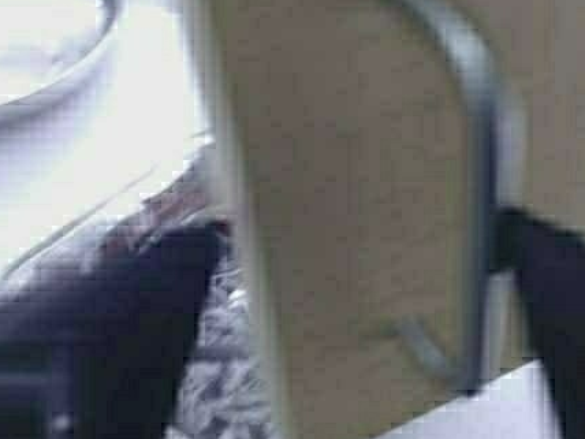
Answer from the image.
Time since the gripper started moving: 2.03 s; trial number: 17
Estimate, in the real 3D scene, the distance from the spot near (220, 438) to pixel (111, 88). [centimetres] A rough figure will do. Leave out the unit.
40
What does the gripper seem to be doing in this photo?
It seems to be reaching for a curved metal handle, perhaps to open or close a door or drawer.
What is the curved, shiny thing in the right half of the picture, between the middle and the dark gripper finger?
A metal handle
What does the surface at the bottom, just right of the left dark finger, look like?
Mottled grey and white
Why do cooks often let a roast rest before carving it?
Resting helps the meat hold on to its juices when it is cut.
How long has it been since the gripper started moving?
It has been 2.03 s since the gripper started moving.
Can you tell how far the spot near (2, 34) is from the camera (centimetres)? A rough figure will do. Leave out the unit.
89
